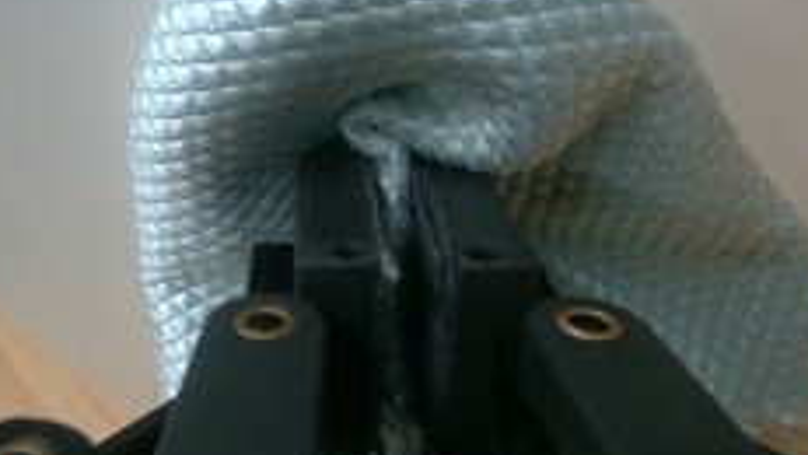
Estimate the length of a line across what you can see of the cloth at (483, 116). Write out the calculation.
Physical span ≈ 7.3 cm
Endpoints: (134, 97), (735, 130)
Span in pixels = √((735 − 134)² + (130 − 97)²) = 602 px
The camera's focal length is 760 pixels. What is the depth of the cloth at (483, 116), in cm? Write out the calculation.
Depth = focal length × physical span / span in pixels = 760 × 7.3 / 602 = 9.2 cm
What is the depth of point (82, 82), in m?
0.126
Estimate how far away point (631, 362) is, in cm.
6.5
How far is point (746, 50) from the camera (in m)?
0.122
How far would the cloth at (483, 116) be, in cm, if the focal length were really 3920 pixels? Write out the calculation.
Depth = focal length × physical span / span in pixels = 3920 × 7.3 / 602 = 47.5 cm
